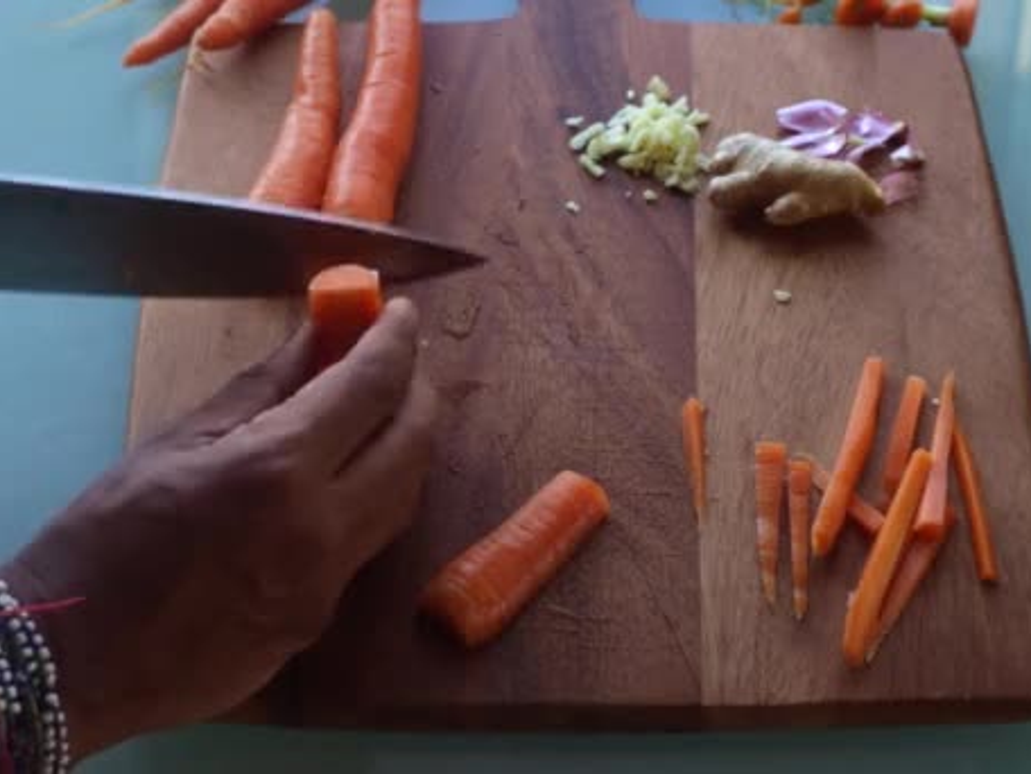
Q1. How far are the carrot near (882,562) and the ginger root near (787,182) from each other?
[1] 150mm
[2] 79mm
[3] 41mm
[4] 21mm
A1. 1

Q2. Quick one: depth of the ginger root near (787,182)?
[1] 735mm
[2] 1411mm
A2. 1

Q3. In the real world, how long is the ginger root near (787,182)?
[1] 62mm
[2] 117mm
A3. 1

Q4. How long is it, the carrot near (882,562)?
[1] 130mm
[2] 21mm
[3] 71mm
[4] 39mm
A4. 3

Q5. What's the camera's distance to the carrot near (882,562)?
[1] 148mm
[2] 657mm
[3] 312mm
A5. 2

